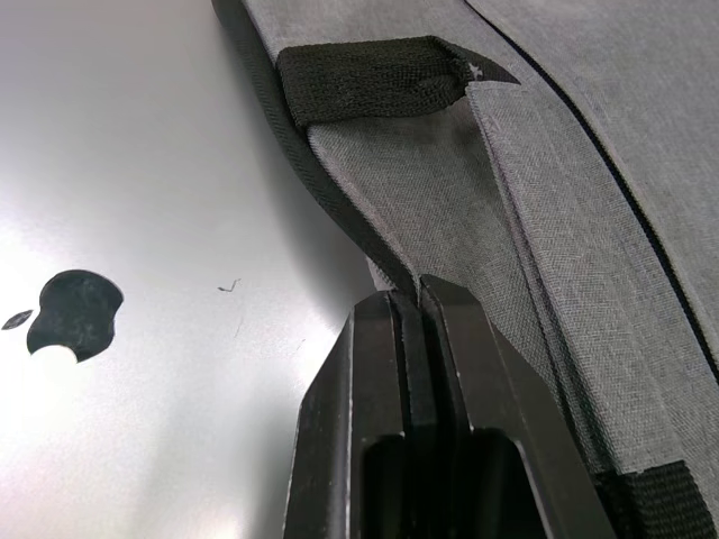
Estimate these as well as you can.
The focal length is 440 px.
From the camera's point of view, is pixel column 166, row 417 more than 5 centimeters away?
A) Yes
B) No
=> A
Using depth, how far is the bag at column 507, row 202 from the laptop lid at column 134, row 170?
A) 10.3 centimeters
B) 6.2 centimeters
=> A
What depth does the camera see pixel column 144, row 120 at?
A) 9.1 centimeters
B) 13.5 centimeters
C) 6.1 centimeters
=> B
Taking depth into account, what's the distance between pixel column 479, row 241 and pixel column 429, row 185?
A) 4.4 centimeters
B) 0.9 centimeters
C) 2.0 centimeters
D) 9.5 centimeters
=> C
